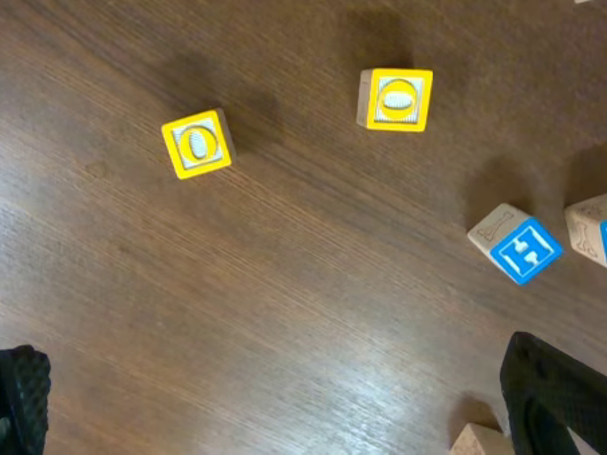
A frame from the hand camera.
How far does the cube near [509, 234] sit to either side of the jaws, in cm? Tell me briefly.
For the cube near [509, 234]: 13.7 cm right.
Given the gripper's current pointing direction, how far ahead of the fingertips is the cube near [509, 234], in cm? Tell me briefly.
Still 13.9 cm.
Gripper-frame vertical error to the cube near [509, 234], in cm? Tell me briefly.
It's 4.3 cm down.
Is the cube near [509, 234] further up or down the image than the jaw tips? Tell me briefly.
The cube near [509, 234] is further up in the image.
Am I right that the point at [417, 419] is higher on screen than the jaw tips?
No.
